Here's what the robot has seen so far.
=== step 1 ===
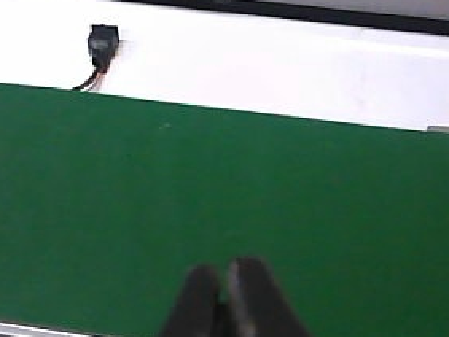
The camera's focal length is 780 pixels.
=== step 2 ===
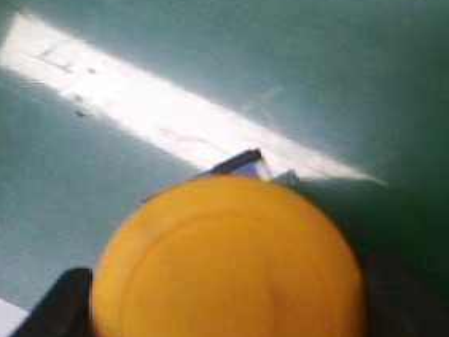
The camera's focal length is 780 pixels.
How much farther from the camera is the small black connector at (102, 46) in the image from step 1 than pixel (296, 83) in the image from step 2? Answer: 33.6 centimeters
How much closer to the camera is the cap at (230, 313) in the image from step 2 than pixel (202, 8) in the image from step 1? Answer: 50.3 centimeters
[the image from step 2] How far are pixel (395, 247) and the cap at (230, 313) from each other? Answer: roughly 12.3 centimeters
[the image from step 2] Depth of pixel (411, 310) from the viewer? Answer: roughly 9.7 centimeters
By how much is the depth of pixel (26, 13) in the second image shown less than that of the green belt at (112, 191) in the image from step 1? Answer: 16.6 centimeters
